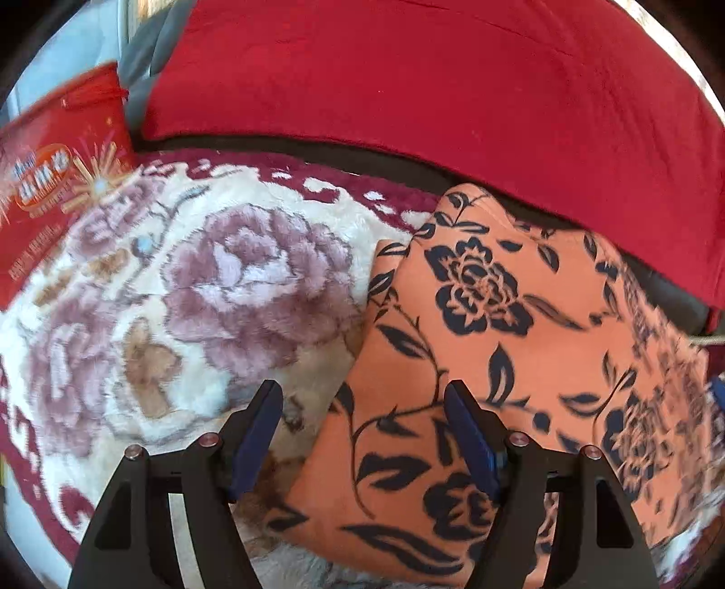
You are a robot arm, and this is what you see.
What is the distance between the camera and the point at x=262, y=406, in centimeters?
9.3 centimeters

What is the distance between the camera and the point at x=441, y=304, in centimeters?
16.0 centimeters

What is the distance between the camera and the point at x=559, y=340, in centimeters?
14.2 centimeters

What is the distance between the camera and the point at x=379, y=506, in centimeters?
9.8 centimeters

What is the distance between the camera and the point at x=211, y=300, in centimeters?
16.4 centimeters

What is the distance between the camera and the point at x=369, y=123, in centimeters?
27.4 centimeters

